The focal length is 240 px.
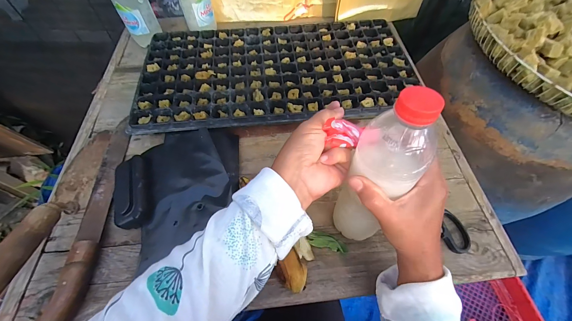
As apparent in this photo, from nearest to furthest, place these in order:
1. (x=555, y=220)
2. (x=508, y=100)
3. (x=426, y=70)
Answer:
(x=508, y=100) < (x=426, y=70) < (x=555, y=220)

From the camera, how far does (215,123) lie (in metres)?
0.412

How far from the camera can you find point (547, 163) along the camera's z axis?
1.460 feet

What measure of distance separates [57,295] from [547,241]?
1.383 meters

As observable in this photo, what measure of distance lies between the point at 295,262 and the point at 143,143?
1.064ft

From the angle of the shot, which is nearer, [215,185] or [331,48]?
[215,185]

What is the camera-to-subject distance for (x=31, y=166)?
3.234 feet

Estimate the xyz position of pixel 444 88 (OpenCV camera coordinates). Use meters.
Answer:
(0.333, -0.151, 0.513)

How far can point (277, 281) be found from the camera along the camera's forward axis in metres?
0.320

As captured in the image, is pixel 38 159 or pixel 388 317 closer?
pixel 388 317

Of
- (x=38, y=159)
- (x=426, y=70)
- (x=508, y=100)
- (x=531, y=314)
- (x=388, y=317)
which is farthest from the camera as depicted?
(x=38, y=159)

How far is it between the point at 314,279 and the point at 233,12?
625mm

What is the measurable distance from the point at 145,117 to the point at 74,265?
231 mm

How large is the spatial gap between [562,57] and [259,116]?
47.5 cm

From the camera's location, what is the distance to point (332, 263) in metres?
0.332

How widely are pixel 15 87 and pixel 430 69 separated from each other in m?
1.353

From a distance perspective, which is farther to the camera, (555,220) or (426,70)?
(555,220)

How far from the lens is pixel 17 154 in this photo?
3.370 feet

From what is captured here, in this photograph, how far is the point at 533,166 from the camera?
457 millimetres

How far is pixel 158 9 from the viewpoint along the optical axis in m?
0.647

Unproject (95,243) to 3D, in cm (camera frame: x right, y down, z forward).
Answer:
(-25.1, 10.9, 32.2)

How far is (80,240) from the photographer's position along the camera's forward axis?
320mm

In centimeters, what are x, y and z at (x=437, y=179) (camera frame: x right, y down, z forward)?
(14.2, 1.8, 22.9)
